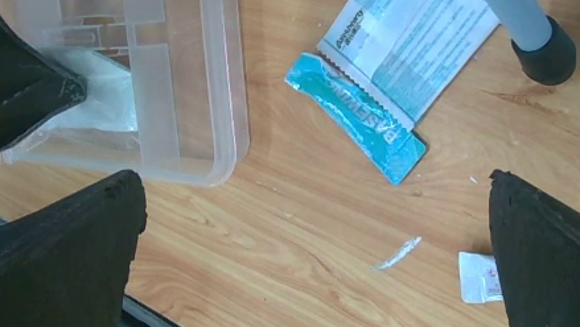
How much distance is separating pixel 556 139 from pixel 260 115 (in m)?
0.145

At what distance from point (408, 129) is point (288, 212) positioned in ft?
0.283

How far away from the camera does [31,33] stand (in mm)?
381

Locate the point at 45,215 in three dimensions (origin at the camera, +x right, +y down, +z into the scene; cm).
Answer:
(-4.7, 1.0, 11.5)

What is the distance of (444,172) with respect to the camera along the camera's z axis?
0.249 metres

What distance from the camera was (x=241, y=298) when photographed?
338mm

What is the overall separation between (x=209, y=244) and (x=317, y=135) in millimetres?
105

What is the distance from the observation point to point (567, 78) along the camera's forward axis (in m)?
0.202

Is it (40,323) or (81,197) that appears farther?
(81,197)

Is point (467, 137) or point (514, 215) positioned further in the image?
point (467, 137)

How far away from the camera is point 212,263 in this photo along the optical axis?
34.5cm

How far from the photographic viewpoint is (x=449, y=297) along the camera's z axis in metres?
0.264

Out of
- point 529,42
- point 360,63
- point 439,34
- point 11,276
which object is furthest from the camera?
point 360,63

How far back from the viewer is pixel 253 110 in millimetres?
298

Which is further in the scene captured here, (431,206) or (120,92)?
(120,92)

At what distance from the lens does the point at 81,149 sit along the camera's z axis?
14.56 inches

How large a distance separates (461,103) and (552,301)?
14.6 cm

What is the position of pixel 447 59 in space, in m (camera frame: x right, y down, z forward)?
(0.066, -0.044, 0.231)

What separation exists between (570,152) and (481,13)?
0.066 meters

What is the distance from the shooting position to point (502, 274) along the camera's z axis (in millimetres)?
135

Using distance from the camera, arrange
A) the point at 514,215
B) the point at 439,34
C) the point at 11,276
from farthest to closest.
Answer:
1. the point at 439,34
2. the point at 514,215
3. the point at 11,276

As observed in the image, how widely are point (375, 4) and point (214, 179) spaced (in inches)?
4.86

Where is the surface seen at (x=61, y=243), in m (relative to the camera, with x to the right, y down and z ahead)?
(-0.042, 0.015, 0.110)
